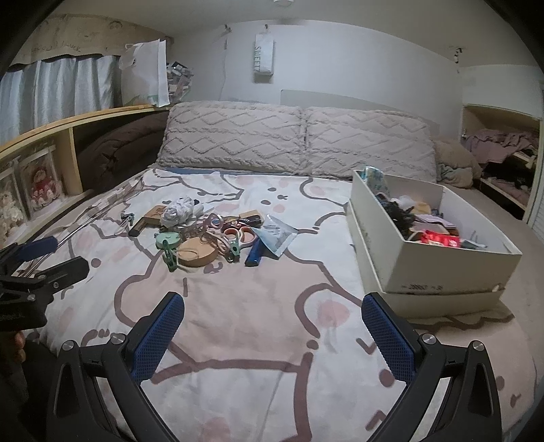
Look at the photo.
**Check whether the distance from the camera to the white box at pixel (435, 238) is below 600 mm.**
Yes.

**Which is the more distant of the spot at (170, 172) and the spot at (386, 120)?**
The spot at (386, 120).

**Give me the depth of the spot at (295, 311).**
241 mm.

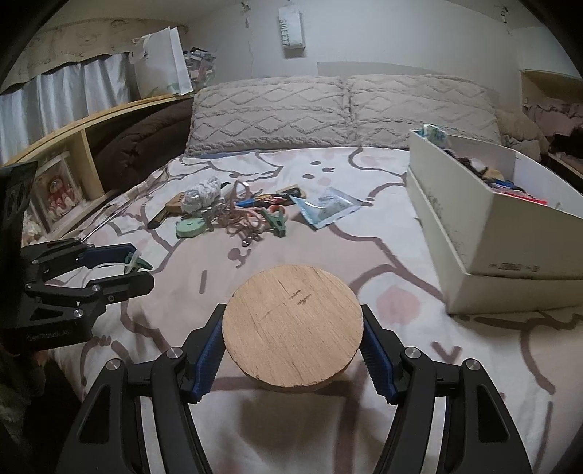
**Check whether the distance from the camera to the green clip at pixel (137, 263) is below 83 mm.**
No.

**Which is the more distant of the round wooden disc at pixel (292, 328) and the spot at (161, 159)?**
The spot at (161, 159).

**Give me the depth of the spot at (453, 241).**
171 mm.

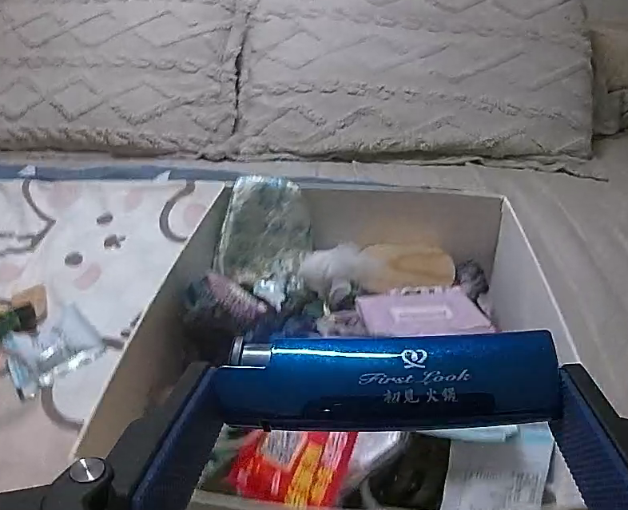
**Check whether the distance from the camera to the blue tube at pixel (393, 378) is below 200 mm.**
Yes.

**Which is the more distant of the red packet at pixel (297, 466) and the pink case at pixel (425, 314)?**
The pink case.

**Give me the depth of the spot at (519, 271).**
366 mm.

